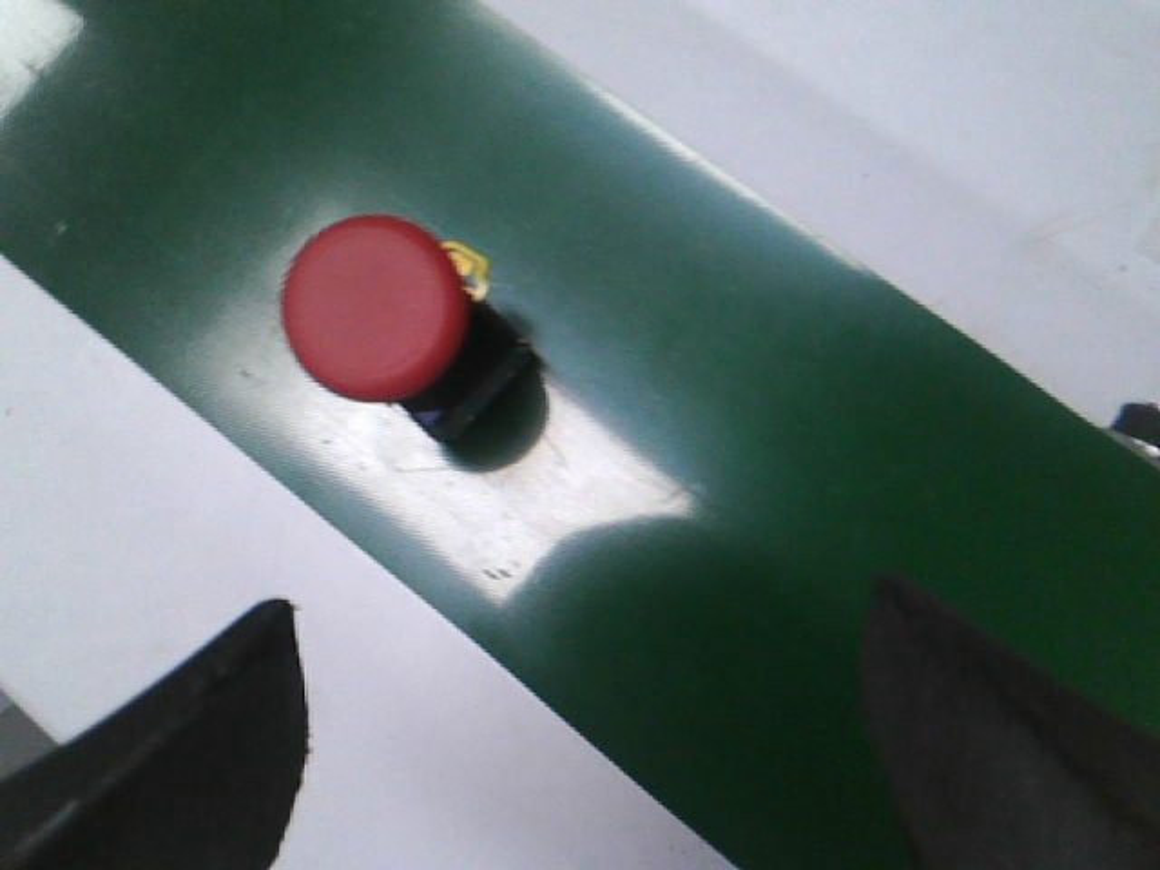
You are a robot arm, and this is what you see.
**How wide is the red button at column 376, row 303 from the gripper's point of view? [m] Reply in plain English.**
The width across the red button at column 376, row 303 works out to 0.034 m.

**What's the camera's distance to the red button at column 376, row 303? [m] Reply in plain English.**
The red button at column 376, row 303 is at a depth of 0.165 m.

